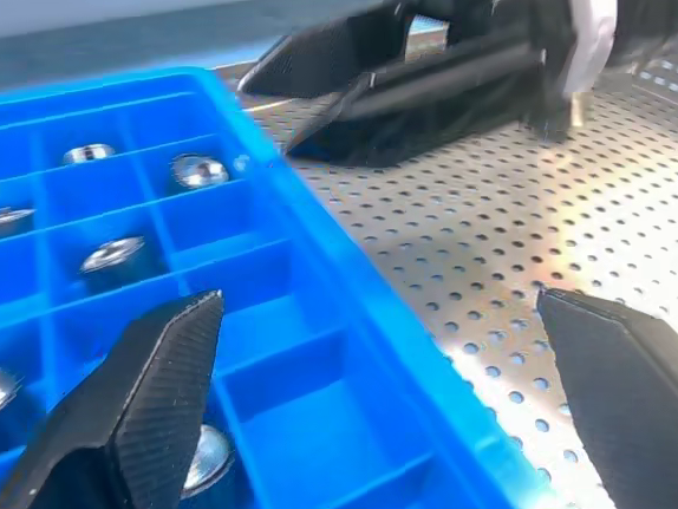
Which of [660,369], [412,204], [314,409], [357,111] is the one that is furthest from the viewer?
[412,204]

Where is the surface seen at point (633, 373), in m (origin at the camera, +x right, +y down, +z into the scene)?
(0.046, 0.019, 0.073)

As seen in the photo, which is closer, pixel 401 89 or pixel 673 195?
pixel 401 89

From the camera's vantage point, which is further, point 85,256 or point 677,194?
point 677,194

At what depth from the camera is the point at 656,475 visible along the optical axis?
68mm

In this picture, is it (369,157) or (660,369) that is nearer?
(660,369)

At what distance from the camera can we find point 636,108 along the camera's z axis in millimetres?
426

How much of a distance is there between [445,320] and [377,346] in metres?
0.097

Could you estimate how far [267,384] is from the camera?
6.75 inches

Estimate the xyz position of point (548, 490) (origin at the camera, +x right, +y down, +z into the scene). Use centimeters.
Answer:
(5.2, 5.9, 11.5)

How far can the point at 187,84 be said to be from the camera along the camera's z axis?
30.4cm

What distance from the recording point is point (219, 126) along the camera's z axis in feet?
0.902

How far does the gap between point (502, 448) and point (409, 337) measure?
42 millimetres

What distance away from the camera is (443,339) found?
0.765 ft

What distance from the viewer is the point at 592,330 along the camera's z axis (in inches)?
3.32

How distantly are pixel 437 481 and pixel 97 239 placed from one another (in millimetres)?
182

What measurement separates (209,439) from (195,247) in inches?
4.92

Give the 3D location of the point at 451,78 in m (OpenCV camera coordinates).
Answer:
(0.032, -0.050, 0.134)

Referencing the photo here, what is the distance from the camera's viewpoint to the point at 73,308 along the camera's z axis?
0.579 feet

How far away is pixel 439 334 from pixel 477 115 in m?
0.123

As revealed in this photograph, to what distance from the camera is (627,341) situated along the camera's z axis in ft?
0.244

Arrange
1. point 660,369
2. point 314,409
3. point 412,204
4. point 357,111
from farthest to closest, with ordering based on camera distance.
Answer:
point 412,204, point 314,409, point 357,111, point 660,369
